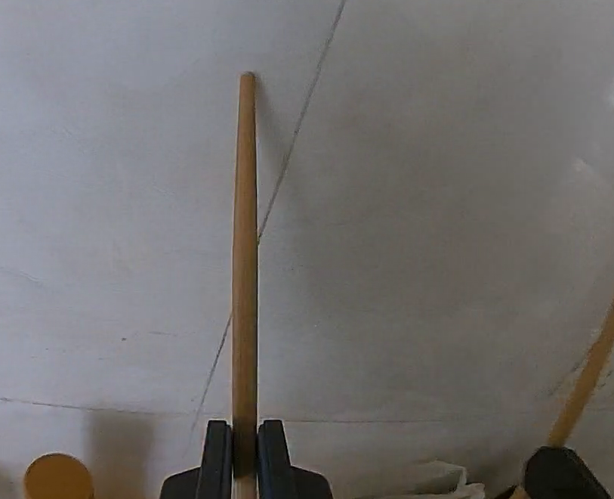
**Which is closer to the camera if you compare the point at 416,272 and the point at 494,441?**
point at 416,272

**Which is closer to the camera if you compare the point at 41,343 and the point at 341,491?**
point at 41,343

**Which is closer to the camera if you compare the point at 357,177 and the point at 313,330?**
point at 357,177

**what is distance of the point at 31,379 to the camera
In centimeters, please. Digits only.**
17.8

